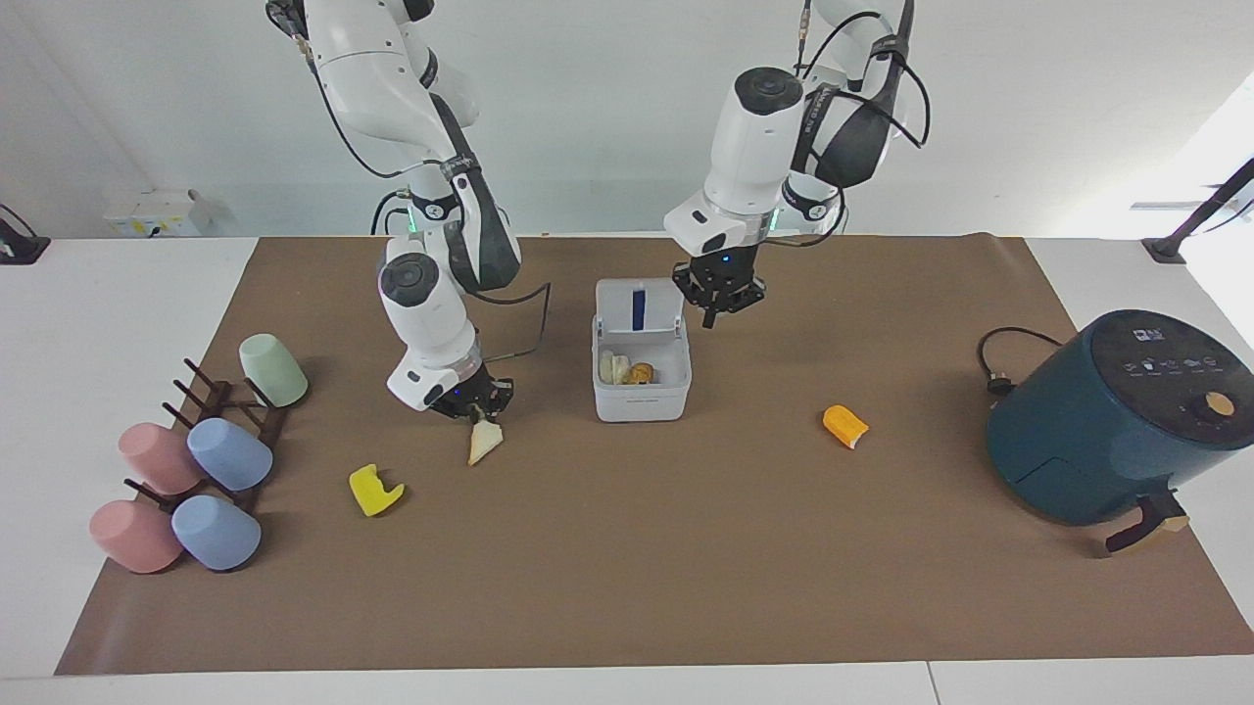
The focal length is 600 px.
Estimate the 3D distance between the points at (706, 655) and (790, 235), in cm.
92.9
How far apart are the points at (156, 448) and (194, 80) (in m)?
1.243
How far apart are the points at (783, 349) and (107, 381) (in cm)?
116.3
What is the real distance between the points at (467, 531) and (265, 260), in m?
0.718
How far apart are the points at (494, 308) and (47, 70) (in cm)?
142.9
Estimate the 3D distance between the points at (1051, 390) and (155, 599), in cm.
126.1
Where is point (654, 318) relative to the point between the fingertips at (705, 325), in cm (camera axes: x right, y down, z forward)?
-7.0, -1.5, 9.4
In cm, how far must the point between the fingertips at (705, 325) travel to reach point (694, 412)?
19.2
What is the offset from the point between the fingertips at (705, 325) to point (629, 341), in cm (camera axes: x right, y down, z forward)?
-11.0, 1.9, 17.0
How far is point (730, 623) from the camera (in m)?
0.816
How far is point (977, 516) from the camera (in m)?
0.909
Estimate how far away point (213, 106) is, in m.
1.634
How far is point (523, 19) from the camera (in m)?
1.489
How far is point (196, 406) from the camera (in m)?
0.977
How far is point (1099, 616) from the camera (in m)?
0.833
